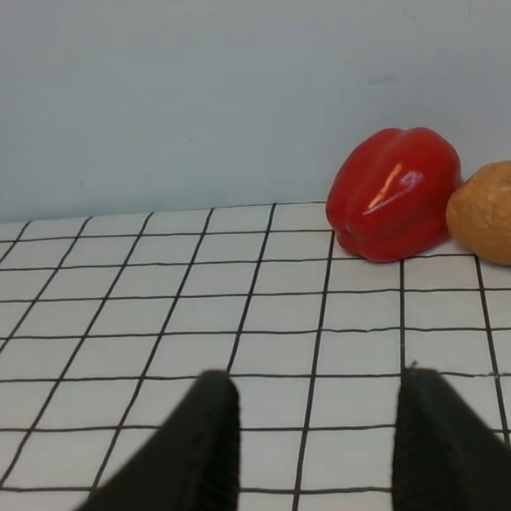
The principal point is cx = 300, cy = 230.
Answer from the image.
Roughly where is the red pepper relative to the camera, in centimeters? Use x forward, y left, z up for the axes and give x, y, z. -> (47.5, -5.7, 2.9)
